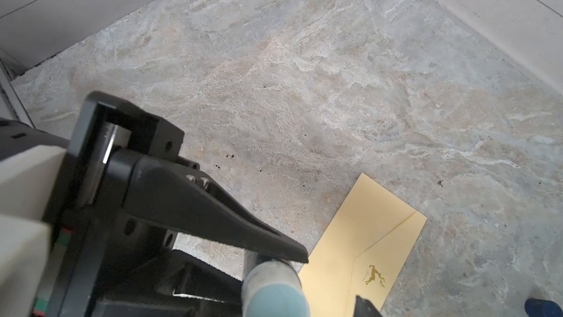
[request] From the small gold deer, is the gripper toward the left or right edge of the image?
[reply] Left.
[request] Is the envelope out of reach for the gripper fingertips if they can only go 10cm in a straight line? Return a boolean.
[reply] True
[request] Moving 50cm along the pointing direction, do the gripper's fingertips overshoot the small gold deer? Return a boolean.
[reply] True
